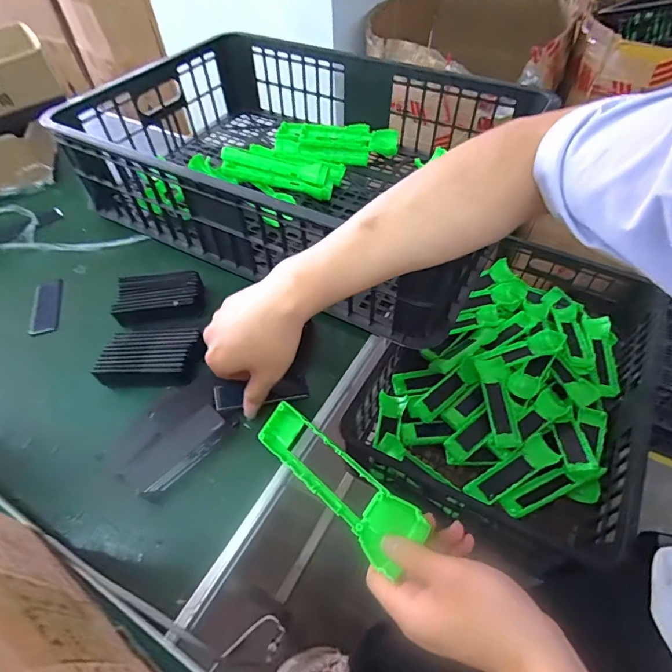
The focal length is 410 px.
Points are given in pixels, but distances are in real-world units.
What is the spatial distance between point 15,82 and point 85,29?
55.49 inches

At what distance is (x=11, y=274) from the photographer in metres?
0.55

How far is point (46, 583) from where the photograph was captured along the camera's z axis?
0.23m

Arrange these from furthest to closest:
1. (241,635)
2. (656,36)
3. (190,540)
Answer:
(656,36) > (241,635) > (190,540)

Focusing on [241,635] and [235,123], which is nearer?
[235,123]

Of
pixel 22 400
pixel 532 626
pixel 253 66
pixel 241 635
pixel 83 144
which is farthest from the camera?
pixel 241 635

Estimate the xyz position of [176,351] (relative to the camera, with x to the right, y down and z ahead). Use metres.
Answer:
(-0.168, 0.016, 0.428)

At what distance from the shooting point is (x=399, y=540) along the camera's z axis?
303 millimetres

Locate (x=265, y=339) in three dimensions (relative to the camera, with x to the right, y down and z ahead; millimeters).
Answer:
(-58, 3, 335)

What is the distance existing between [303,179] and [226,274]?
20.1cm

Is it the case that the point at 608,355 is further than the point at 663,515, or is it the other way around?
the point at 663,515

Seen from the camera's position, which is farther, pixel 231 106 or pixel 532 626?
pixel 231 106

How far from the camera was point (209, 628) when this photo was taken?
2.890 feet

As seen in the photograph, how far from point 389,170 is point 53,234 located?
0.53 m

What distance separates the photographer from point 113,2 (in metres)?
1.50

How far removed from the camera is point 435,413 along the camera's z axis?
0.75 meters

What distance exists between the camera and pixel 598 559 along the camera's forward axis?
0.49 metres

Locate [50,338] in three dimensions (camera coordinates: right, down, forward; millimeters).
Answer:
(-342, 2, 487)

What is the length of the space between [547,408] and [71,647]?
2.467 feet

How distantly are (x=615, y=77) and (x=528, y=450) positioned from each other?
3.009 feet

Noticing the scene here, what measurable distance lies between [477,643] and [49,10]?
2537 mm

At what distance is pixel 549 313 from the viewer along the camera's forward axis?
908mm

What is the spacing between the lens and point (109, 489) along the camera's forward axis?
1.190 ft
